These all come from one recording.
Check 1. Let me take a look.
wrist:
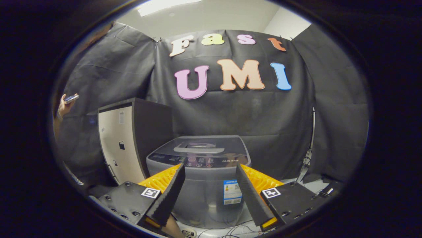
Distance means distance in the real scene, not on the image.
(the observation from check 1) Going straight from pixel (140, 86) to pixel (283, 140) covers 127.0 centimeters.
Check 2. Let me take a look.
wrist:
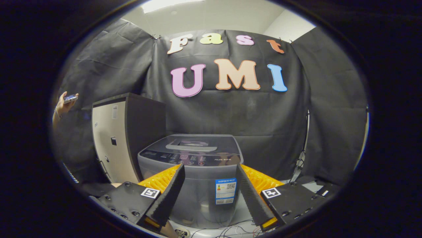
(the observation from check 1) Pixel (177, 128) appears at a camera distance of 80.8 centimeters.
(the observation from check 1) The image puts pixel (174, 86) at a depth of 79.6 centimeters.
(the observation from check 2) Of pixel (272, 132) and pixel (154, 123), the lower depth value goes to pixel (154, 123).
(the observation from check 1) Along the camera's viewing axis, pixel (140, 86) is 73.5 centimeters out.
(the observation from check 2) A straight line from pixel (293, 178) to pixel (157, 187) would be 122.8 centimeters long.
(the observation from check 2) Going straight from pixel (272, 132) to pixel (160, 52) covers 133.6 centimeters.
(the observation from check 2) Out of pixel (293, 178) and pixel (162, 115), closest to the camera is pixel (162, 115).
